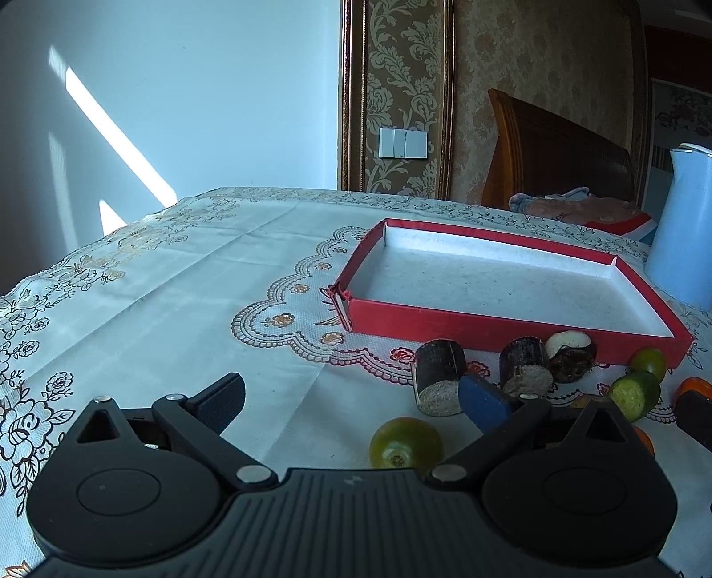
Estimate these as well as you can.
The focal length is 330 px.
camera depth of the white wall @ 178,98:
0.674 meters.
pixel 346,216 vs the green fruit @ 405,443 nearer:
The green fruit @ 405,443.
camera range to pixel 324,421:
0.175 meters.
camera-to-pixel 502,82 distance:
1.054 meters.
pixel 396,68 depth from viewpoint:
0.819 meters.
